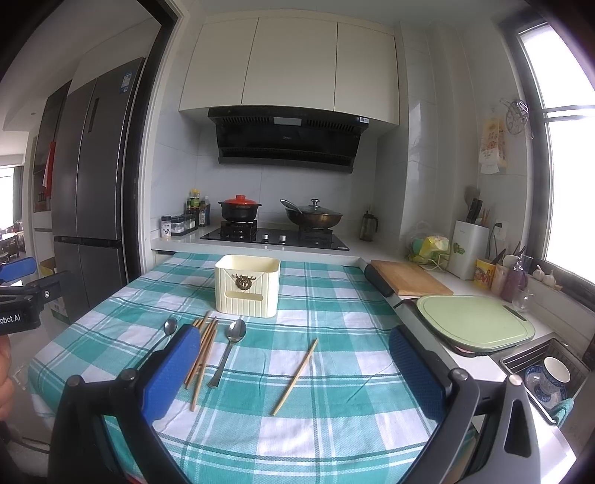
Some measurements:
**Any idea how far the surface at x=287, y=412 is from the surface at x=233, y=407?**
0.08m

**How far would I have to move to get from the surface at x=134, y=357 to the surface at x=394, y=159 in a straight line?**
1.42m

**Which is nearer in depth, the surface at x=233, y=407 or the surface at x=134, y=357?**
The surface at x=233, y=407

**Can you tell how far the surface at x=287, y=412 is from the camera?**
0.29m

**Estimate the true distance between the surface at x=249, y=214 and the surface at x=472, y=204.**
1.14m

